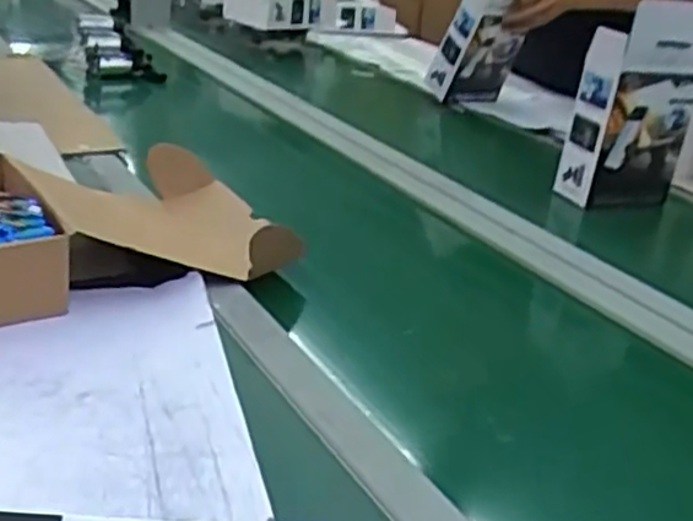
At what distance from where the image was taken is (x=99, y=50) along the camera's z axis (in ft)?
4.582

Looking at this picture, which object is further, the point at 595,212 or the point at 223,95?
the point at 223,95

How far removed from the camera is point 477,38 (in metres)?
1.378

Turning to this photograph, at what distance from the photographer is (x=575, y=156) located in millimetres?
1021

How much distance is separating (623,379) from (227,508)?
0.797m

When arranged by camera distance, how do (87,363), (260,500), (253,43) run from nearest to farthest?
1. (260,500)
2. (87,363)
3. (253,43)

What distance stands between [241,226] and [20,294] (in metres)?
0.267

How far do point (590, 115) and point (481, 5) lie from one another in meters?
0.401

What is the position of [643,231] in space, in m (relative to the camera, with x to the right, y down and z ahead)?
(0.388, -0.039, 1.068)

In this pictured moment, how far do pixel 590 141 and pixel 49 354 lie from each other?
2.282ft

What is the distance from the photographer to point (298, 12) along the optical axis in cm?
172.3

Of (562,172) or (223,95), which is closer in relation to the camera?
(562,172)

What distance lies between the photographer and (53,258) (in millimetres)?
598

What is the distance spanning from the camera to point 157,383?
557mm

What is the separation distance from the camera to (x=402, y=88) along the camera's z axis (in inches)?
64.19

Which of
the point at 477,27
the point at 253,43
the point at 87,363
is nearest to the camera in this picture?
the point at 87,363

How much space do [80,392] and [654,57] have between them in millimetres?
763

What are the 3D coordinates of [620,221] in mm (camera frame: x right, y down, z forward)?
(352, -51, 1051)

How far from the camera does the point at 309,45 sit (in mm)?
1916

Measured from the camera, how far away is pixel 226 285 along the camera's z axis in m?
0.705

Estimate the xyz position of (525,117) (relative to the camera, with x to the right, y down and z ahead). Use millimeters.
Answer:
(348, -279, 1583)

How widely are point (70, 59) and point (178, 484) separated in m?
1.214

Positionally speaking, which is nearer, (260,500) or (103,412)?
(260,500)
